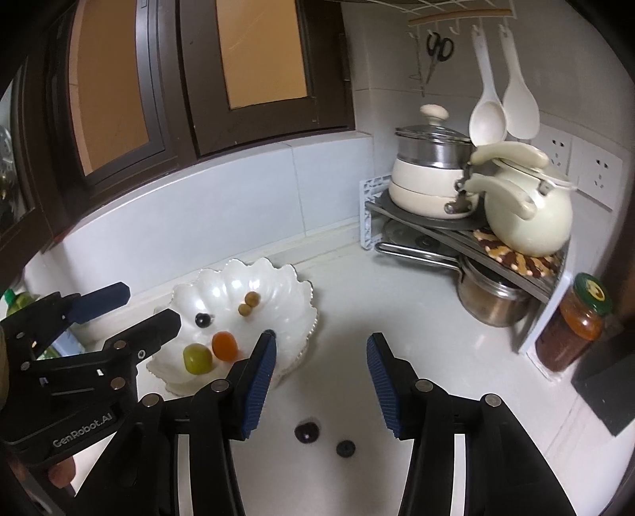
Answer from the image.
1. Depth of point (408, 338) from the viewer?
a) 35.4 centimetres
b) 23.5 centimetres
a
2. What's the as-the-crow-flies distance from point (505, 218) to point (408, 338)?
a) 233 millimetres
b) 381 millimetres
a
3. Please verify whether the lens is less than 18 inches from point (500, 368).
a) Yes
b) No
a
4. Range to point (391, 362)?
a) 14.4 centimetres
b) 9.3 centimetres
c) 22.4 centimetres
b
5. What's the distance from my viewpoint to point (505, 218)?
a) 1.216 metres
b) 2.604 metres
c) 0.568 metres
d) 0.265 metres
d
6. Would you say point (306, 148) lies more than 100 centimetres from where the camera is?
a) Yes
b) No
b
